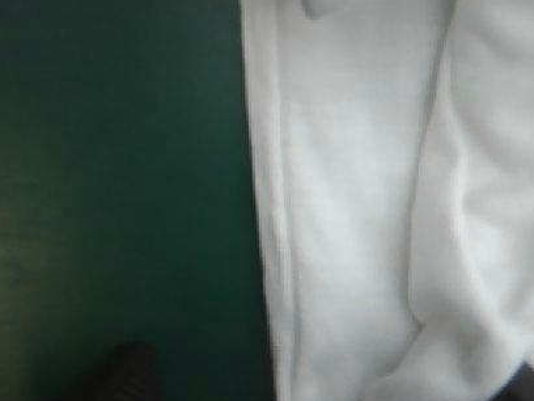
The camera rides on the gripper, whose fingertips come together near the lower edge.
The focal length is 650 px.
Q: my fingertips and the cloth at [491, 157], less than 6.8 centimetres apart? Write 1 for yes and 0 for no.
A: 1
